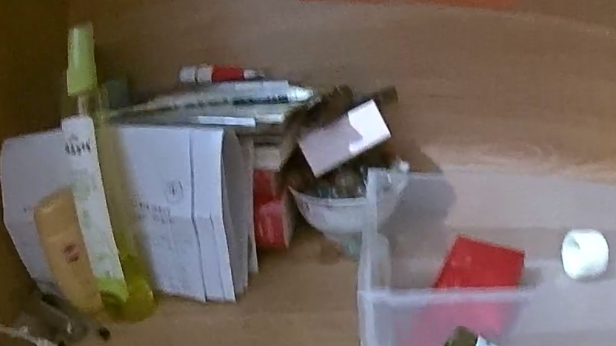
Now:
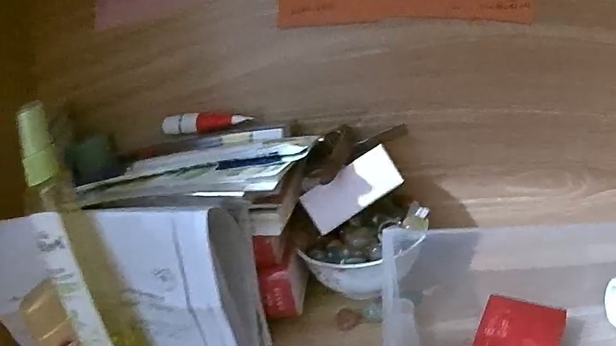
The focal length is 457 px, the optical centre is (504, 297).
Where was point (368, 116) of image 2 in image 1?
[364, 82]
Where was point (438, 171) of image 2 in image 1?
[421, 136]
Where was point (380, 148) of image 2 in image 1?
[372, 104]
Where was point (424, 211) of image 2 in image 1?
[406, 166]
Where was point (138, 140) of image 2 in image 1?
[156, 84]
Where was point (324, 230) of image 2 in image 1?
[317, 171]
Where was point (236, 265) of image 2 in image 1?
[237, 191]
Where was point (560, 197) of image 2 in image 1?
[530, 169]
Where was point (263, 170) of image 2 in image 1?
[272, 108]
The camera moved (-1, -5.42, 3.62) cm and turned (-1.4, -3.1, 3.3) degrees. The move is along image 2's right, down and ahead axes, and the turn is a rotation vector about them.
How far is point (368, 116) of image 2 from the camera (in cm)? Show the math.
Same point in image 1: (364, 82)
Lens distortion: too large to triangulate
Estimated depth ≈ 34.9 cm
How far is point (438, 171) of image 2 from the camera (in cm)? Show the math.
Same point in image 1: (421, 136)
Lens distortion: too large to triangulate
Estimated depth ≈ 39.6 cm
